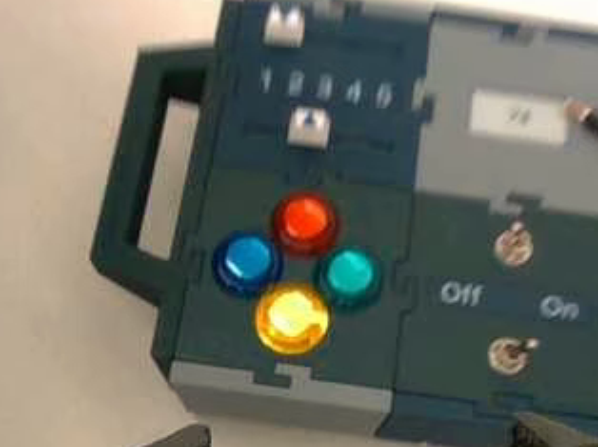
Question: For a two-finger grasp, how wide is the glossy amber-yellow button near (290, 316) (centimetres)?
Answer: Approx. 3.4 cm

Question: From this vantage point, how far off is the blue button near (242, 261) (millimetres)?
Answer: Approx. 365 mm

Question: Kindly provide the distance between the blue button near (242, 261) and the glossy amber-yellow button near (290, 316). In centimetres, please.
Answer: Approx. 3.3 cm

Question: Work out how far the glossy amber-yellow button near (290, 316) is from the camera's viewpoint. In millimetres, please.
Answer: Approx. 358 mm

